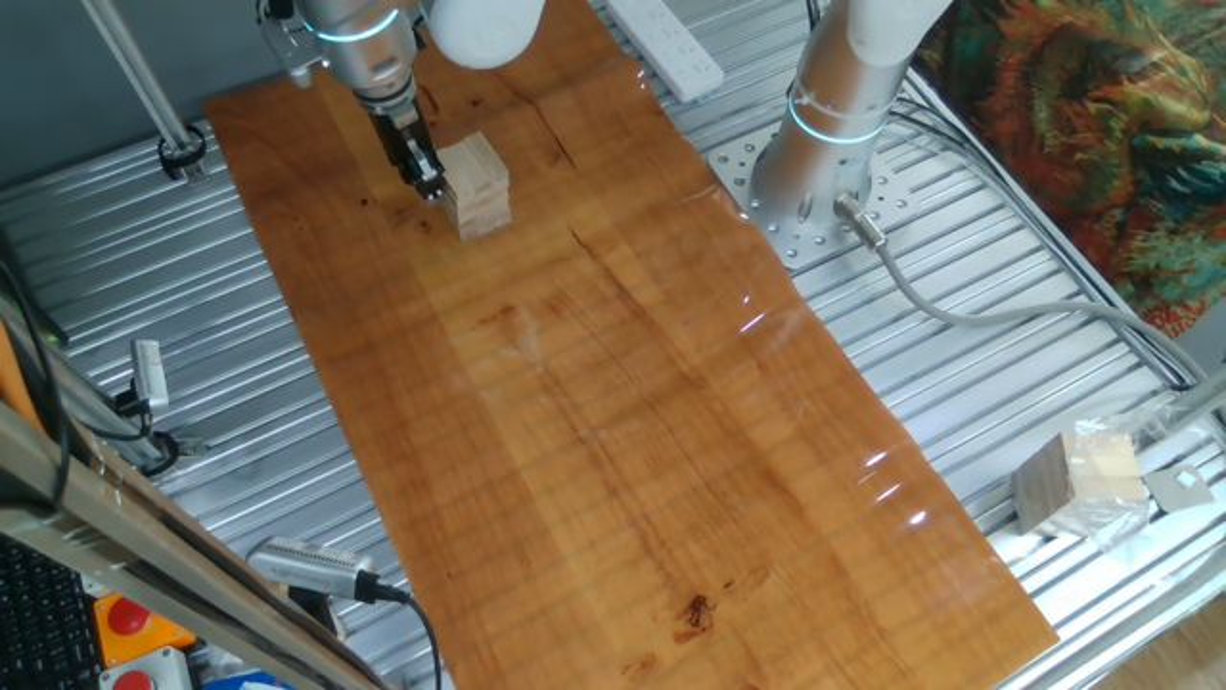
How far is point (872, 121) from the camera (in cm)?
105.2
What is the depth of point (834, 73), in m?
1.00
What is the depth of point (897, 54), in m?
0.96
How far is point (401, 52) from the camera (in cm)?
91.2
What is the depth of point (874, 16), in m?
0.90
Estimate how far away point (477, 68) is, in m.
0.81
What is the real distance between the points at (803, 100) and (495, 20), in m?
0.45
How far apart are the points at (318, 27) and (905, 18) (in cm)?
58.7
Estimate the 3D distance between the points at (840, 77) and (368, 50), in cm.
51.2
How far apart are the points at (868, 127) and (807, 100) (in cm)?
8.0
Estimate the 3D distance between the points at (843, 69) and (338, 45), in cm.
54.1
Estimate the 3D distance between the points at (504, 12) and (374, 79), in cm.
21.8
